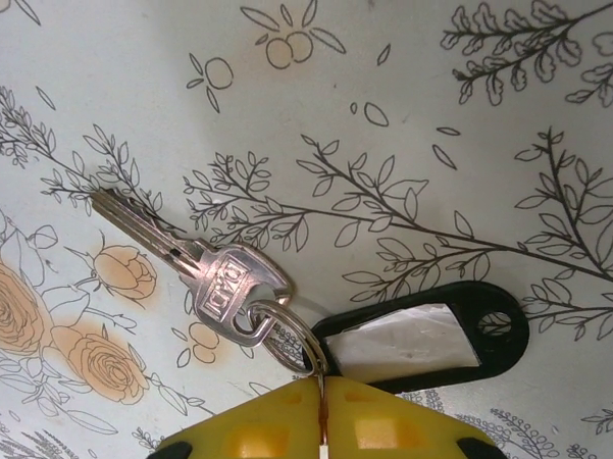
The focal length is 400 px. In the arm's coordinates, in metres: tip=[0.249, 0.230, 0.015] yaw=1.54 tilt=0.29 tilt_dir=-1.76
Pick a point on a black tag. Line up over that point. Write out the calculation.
Black tag: at (416, 336)
Where the gripper would land: (329, 379)
Gap right in the image ≈ 0.019 m
Gap up in the image ≈ 0.018 m
Image right, in the arm's axes = (cos(yaw), sin(yaw)) = (cos(1.54), sin(1.54)) = (0.031, 1.000)
Image up, in the arm's axes = (-sin(yaw), cos(yaw)) = (-1.000, 0.031)
Move = gap right × image right + gap up × image up = 0.019 × (0.031, 1.000) + 0.018 × (-1.000, 0.031) = (-0.017, 0.020) m
Target = tip + move = (0.249, 0.230) + (-0.017, 0.020) = (0.232, 0.250) m
Distance to move = √((-0.017)² + 0.020²) = 0.026 m
Lined up before the move (within 0.02 m)? 0.026 ≥ 0.02, so no
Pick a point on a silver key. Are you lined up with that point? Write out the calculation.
Silver key: at (230, 281)
Where the gripper would land: (329, 379)
Gap right in the image ≈ -0.024 m
Gap up in the image ≈ 0.025 m
Image right, in the arm's axes = (cos(yaw), sin(yaw)) = (cos(1.54), sin(1.54)) = (0.031, 1.000)
Image up, in the arm's axes = (-sin(yaw), cos(yaw)) = (-1.000, 0.031)
Move = gap right × image right + gap up × image up = -0.024 × (0.031, 1.000) + 0.025 × (-1.000, 0.031) = (-0.026, -0.023) m
Target = tip + move = (0.249, 0.230) + (-0.026, -0.023) = (0.223, 0.207) m
Distance to move = √((-0.026)² + (-0.023)²) = 0.035 m
Lined up (within 0.02 m)? 0.035 ≥ 0.02, so no
